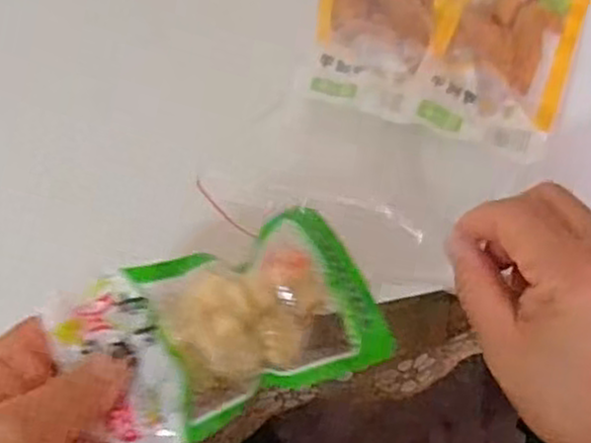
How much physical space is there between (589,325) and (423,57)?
0.686ft

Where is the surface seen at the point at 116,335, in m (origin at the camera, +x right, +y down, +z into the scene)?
(-0.072, 0.046, 0.321)

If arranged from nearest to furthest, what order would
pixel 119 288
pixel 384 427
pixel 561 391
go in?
pixel 561 391 → pixel 119 288 → pixel 384 427

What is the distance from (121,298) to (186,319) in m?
0.034

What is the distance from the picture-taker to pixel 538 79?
17.30 inches

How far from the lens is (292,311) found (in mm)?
321

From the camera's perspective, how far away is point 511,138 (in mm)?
414

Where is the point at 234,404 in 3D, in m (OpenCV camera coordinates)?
(-0.023, 0.073, 0.310)

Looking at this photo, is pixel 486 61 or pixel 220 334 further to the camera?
pixel 486 61

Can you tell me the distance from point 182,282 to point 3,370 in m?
0.074

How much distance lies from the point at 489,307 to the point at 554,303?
0.111 ft

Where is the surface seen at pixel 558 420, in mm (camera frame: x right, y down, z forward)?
(105, 79, 300)

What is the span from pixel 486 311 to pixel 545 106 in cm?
16.2

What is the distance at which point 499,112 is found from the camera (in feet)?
1.400

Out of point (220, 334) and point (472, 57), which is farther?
point (472, 57)

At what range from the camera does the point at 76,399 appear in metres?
0.297

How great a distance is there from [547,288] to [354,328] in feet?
0.270

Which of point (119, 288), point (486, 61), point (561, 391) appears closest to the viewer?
point (561, 391)

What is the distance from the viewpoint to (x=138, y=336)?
1.049 ft

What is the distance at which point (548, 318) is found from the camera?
0.962 ft

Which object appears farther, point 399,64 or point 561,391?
point 399,64

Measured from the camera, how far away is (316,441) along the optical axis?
27.23 inches

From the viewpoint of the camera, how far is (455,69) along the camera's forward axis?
17.33 inches
